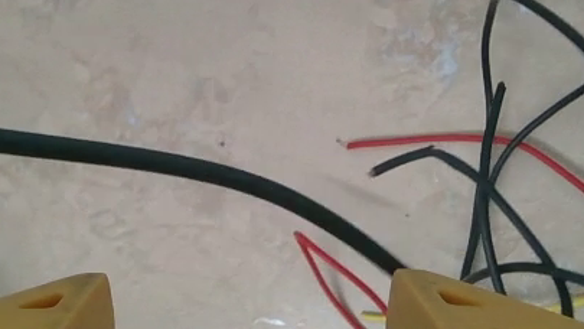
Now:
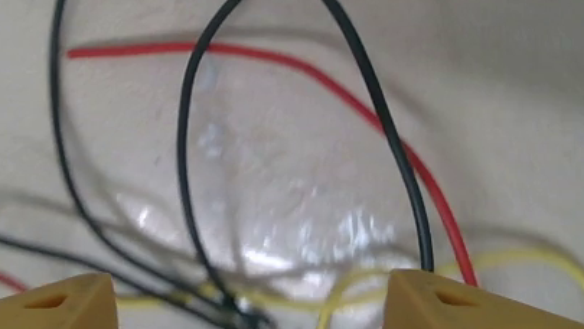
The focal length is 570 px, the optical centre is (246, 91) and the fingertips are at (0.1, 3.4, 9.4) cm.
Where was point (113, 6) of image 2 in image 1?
[383, 112]
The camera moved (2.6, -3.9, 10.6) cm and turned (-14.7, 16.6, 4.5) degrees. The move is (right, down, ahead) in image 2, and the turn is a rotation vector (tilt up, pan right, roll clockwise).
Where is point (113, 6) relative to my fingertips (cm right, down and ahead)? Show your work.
In image 1: (383, 112)
Lens distortion: small
With the camera's turn undone = (383, 112) rotated by (14.7, -16.6, -4.5) degrees = (211, -40)
Disparity in x = 211 − 113 = 98 px
Pixels from centre = 211 − 246 = -35 px
Depth = (focal length × move right − pixels from centre × move ahead) ÷ disparity = (570 × 2.6 − (-35) × 10.6) ÷ 98 = (1482 − (-371)) ÷ 98 = 1853 ÷ 98 = 18.9 cm
Right of the camera = (x − centre x) × depth ÷ focal length = (113 − 246) × 18.9 ÷ 570 = -4.4 cm
Down from the camera = (y − centre y) × depth ÷ focal length = (6 − 91) × 18.9 ÷ 570 = -2.8 cm
Offset = (right, down, depth) − fingertips = (-4.4, -2.8, 18.9) − (0.1, 3.4, 9.4) = (-4.5, -6.2, 9.5) cm
Between the fingers? no
